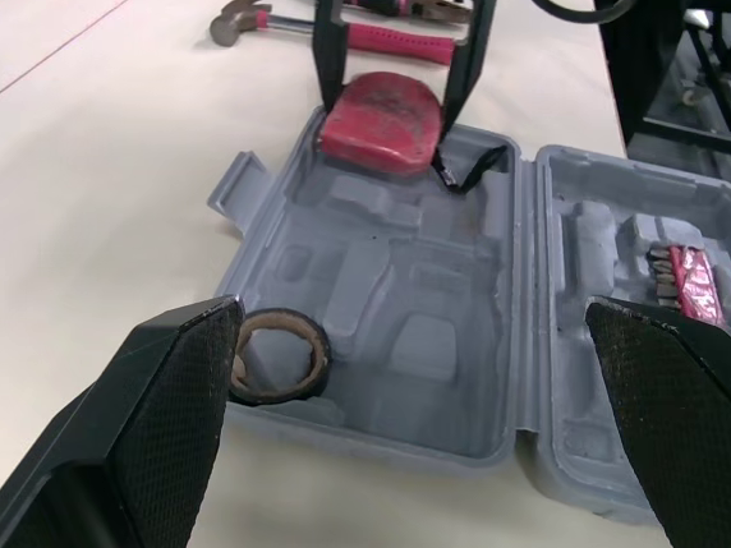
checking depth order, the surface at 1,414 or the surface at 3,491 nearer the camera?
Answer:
the surface at 3,491
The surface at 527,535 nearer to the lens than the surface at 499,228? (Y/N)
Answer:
Y
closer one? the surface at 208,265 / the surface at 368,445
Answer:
the surface at 368,445
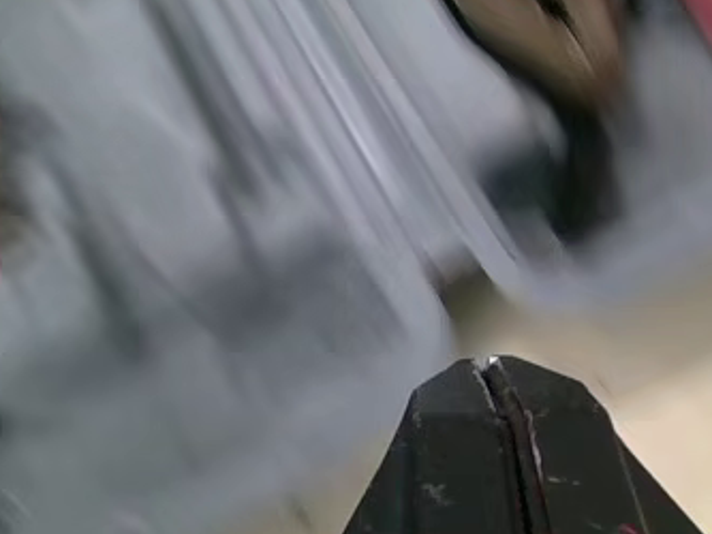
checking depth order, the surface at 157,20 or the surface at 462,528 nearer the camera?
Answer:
the surface at 462,528
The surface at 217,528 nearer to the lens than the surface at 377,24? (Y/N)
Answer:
Y
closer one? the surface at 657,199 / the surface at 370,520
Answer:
the surface at 370,520
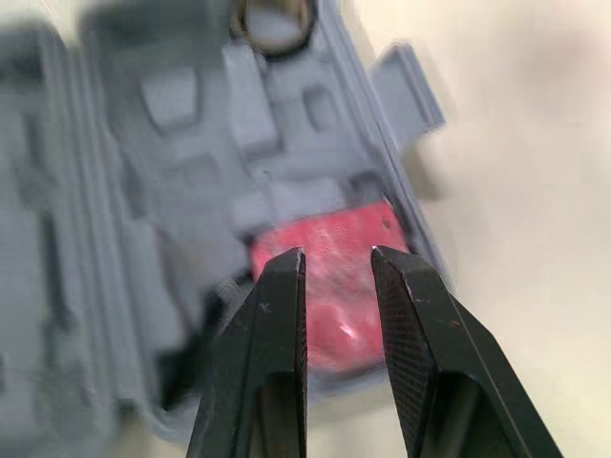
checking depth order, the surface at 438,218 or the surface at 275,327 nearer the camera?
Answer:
the surface at 275,327
